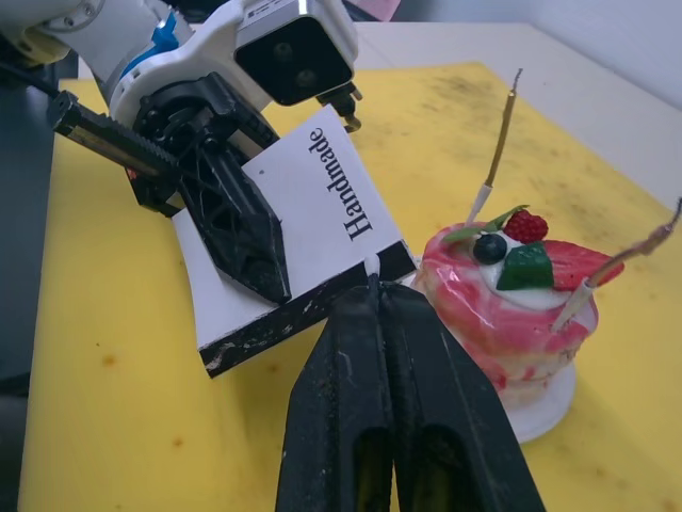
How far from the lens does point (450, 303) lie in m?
0.188

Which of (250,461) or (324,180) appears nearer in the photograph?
(324,180)

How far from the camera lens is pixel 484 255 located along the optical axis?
18.9 centimetres

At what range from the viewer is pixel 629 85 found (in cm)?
65.3

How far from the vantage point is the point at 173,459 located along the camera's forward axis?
0.180m

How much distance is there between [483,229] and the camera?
19.9cm

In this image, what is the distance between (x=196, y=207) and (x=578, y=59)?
2.595ft

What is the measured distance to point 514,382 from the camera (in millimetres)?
191

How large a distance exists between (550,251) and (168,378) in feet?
0.634

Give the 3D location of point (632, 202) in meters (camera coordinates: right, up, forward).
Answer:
(0.268, 0.047, 0.379)

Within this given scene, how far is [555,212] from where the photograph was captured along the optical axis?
352 mm

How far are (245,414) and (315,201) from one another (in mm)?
113

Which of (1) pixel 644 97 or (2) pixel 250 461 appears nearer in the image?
(2) pixel 250 461

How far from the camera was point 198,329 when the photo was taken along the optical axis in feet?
0.503

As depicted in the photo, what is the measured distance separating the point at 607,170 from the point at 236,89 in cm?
38.7

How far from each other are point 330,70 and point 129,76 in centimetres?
8.8

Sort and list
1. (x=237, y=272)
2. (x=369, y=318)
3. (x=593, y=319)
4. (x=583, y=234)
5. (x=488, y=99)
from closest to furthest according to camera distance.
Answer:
(x=369, y=318), (x=237, y=272), (x=593, y=319), (x=583, y=234), (x=488, y=99)

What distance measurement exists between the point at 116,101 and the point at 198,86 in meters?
0.039

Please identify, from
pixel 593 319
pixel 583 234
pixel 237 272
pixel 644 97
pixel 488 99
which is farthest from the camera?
pixel 644 97

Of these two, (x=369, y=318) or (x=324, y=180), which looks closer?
(x=369, y=318)

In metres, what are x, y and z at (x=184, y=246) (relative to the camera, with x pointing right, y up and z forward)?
(-0.065, 0.003, 0.172)

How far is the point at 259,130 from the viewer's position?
180 mm

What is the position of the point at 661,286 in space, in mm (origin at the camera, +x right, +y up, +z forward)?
(237, -25, 304)
